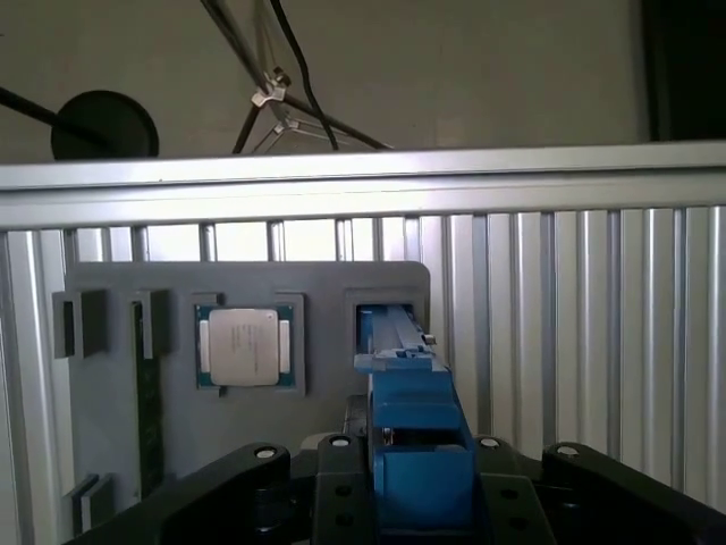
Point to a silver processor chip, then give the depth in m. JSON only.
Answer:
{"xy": [241, 346], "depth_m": 0.243}

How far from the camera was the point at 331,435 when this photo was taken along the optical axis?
0.121m

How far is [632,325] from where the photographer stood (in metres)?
0.268

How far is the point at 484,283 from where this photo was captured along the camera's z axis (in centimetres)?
26.5

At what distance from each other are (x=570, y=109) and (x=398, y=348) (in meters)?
1.122

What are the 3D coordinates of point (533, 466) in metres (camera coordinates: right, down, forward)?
(0.045, 0.049, 0.117)

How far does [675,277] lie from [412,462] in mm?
250

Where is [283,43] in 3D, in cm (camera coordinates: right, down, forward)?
(-18.7, -55.5, 105.3)

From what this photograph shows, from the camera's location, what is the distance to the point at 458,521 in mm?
97

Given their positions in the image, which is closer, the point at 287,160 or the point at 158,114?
the point at 287,160

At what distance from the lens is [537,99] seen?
3.515ft

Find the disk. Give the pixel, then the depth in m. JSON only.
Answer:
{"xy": [408, 410], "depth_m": 0.113}

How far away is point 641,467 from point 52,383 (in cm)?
35.7

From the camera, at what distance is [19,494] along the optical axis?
0.265 metres

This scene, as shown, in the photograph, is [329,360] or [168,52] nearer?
[329,360]

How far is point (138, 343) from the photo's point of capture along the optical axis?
23.3cm

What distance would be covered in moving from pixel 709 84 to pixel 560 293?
106.4 cm

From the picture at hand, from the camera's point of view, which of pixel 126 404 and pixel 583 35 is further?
pixel 583 35

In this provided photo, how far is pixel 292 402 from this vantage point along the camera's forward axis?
257 mm
